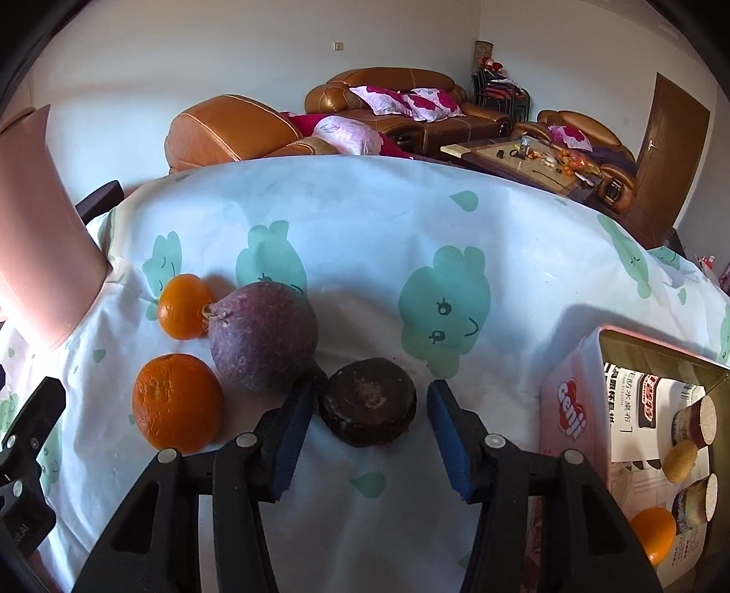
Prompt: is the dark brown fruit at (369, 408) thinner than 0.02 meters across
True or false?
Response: False.

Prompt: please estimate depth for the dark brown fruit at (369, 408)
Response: Maybe 0.099 meters.

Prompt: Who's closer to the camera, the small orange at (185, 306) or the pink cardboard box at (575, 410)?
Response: The pink cardboard box is closer to the camera.

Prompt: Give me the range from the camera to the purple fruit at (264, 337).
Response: It's about 0.095 meters away.

